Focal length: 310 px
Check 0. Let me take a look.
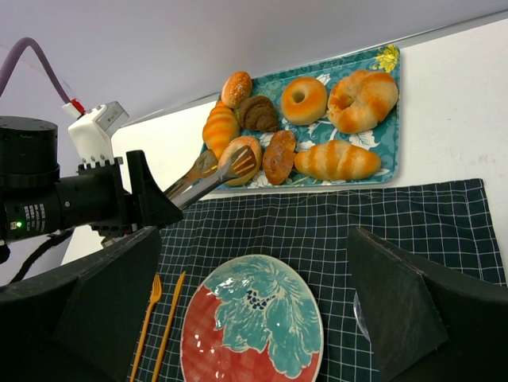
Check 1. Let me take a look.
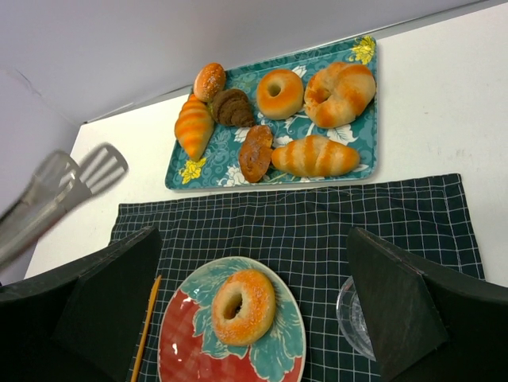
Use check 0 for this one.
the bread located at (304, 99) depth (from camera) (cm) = 53.1
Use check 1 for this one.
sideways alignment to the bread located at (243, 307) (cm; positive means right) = -1.0
